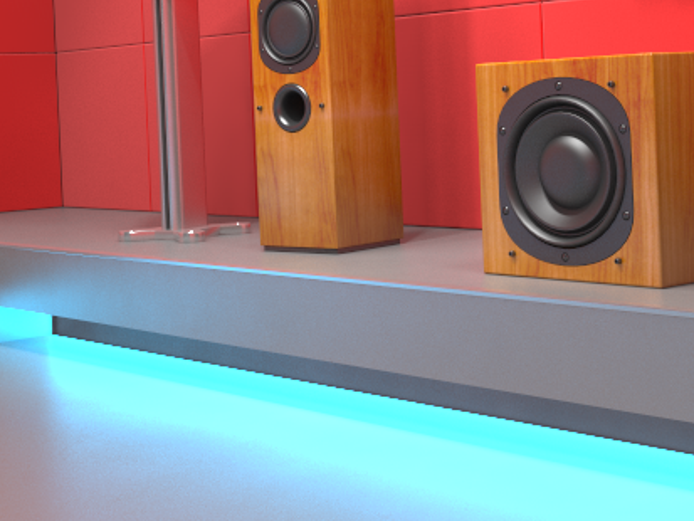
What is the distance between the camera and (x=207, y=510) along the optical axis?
6.87 feet

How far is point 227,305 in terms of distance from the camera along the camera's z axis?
286 cm

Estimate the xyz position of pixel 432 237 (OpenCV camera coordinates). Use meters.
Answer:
(0.18, -0.05, 3.29)

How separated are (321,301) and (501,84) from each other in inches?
19.4

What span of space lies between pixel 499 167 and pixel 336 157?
1.70 ft

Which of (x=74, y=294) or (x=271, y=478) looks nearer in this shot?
(x=271, y=478)

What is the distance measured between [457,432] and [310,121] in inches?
30.5

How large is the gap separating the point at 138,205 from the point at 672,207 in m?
2.36

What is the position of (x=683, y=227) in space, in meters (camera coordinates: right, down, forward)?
(0.51, -0.05, 2.38)

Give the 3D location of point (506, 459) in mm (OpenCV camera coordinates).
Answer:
(239, 301, 2350)

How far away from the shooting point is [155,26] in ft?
11.2

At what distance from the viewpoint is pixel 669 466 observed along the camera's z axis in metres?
2.29

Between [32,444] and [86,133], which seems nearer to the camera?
[32,444]

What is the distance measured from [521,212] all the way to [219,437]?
63 centimetres

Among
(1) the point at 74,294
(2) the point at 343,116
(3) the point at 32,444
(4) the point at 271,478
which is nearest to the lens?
(4) the point at 271,478

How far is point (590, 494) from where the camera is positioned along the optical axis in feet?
7.03

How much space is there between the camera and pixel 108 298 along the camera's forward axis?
3.17m

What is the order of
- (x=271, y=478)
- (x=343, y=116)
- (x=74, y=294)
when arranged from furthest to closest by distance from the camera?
1. (x=74, y=294)
2. (x=343, y=116)
3. (x=271, y=478)

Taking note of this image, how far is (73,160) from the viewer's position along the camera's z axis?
469cm

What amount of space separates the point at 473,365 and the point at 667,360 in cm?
37

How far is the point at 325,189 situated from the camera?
3004 mm

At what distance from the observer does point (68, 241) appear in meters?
3.52

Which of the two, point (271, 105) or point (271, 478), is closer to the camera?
point (271, 478)
